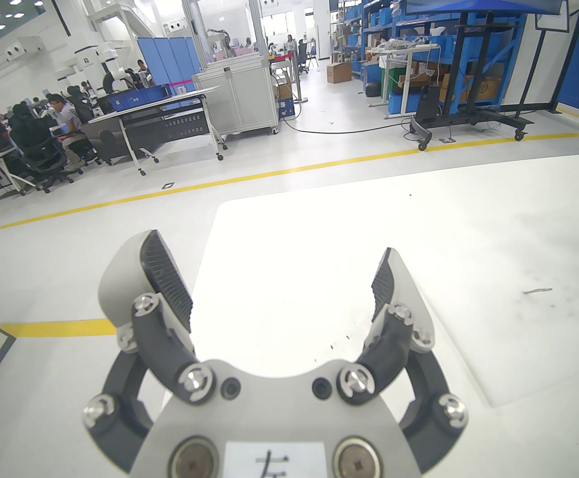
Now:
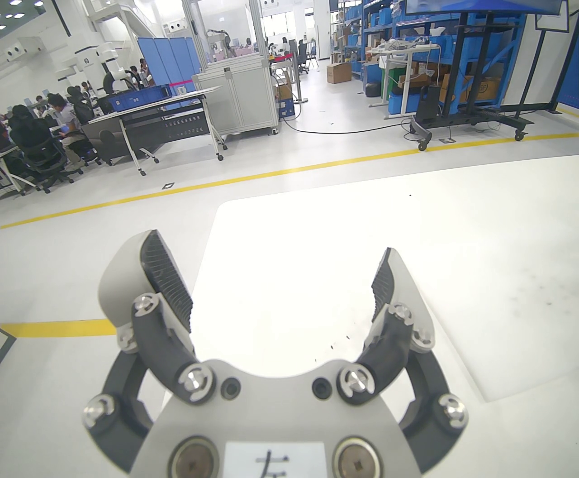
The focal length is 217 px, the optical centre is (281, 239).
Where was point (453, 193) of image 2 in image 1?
[453, 192]
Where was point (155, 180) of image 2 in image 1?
[155, 180]
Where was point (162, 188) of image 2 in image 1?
[161, 187]
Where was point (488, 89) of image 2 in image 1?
[488, 89]
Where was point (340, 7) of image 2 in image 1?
[340, 7]
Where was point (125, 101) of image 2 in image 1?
[125, 101]
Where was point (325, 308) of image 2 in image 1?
[326, 308]
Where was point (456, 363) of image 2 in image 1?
[457, 363]
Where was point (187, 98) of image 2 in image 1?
[187, 98]
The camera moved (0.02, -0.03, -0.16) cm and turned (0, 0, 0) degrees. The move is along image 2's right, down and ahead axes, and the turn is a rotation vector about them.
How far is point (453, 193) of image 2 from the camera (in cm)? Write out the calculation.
Match in image 1: (453, 192)
Lens distortion: too large to triangulate
Estimated depth: about 41.3 cm
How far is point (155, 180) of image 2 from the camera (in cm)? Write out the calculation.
Match in image 1: (155, 180)
Lens distortion: small
Corrected for the turn = (155, 180) rotated by (0, 0, 0) degrees = (155, 180)
Parallax in x = 155 - 155 = 0 px, too small to triangulate
Estimated depth: about 228.6 cm
